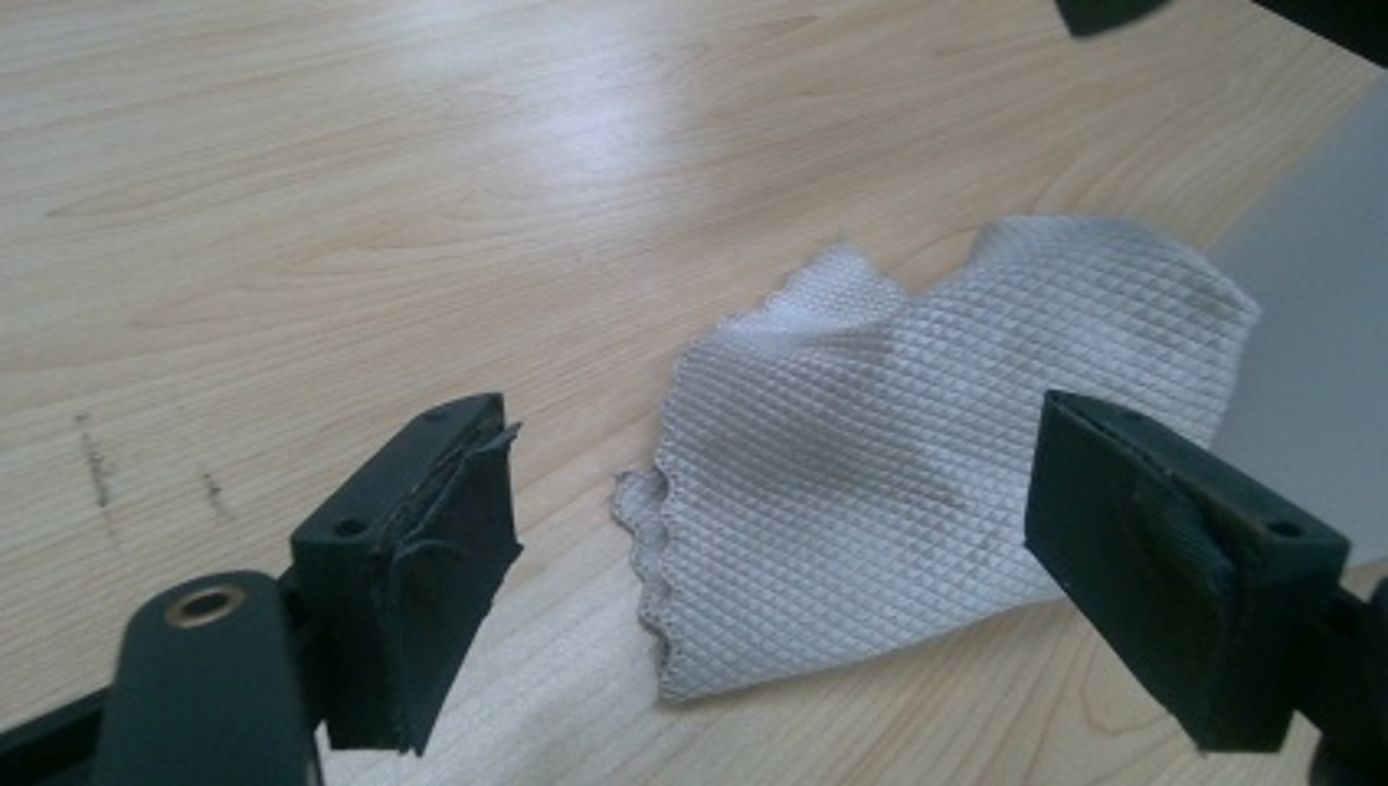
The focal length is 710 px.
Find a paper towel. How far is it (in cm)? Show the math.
Pixel: (914, 476)
Edges: (621, 512), (1237, 358)
Size in the image = √((1237 − 621)² + (512 − 358)²) = 635 px
Real size ≈ 14.2 cm
Distance = focal length × real size / size in the image = 710 × 14.2 / 635 = 15.9 cm
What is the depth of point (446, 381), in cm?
20.2
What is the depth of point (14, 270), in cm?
20.2
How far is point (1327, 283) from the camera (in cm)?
16.1
